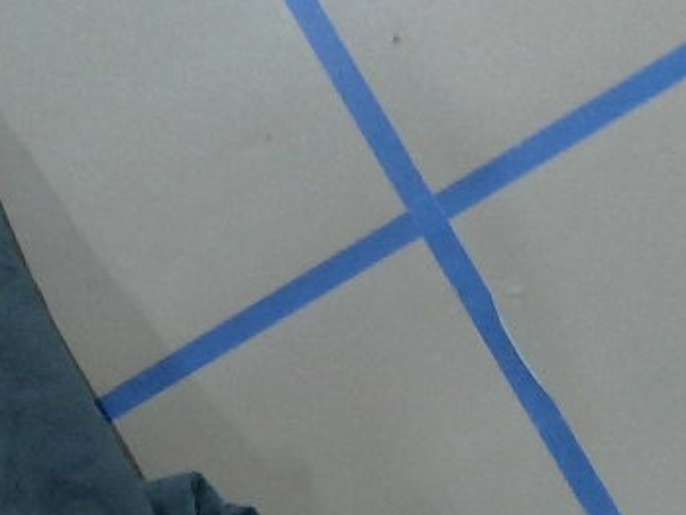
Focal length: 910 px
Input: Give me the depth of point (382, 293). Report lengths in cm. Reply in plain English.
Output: The estimated depth of point (382, 293) from the camera is 31.6cm.
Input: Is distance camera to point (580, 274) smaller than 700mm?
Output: yes
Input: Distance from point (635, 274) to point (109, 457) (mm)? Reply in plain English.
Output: Point (109, 457) and point (635, 274) sit about 185mm from each other.
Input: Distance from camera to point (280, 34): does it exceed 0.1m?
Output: yes
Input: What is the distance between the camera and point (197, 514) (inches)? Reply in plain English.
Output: Looking through the camera, point (197, 514) is about 11.7in away.
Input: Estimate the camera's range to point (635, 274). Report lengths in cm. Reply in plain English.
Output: Point (635, 274) has a depth from the camera of 30.9cm.
